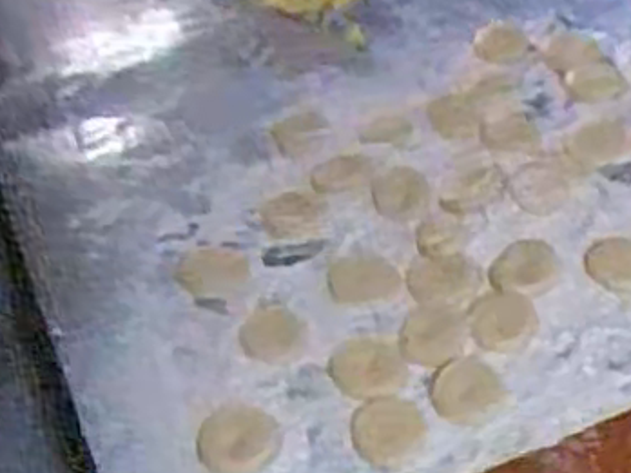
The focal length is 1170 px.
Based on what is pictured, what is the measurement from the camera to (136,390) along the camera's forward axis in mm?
805

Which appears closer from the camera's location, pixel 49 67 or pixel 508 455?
pixel 508 455

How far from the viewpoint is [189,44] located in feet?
3.69

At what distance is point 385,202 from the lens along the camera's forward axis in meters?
0.89

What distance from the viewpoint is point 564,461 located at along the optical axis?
2.253 ft

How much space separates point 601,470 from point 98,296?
0.40 metres

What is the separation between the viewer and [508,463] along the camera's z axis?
2.261 ft

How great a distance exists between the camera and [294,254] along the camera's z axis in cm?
87.2

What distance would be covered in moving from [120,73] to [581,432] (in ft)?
2.06

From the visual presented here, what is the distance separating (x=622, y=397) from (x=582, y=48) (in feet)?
1.16

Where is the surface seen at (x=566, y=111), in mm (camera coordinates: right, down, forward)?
(202, -101, 936)

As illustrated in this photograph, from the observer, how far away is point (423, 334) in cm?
78.0

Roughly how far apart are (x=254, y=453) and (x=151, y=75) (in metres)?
0.50

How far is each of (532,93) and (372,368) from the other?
301 millimetres

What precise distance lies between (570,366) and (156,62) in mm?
560

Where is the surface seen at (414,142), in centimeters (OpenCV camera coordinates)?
(7.8, -7.4, 91.6)

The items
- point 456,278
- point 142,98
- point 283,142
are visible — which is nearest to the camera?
point 456,278

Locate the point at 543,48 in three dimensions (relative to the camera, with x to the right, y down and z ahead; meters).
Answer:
(0.190, -0.157, 0.974)

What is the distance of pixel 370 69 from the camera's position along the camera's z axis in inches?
41.44

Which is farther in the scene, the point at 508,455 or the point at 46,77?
the point at 46,77

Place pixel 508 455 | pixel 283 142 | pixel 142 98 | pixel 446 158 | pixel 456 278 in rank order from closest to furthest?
pixel 508 455 → pixel 456 278 → pixel 446 158 → pixel 283 142 → pixel 142 98

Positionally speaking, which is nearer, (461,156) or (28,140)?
(461,156)

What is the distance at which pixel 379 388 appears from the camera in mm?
746
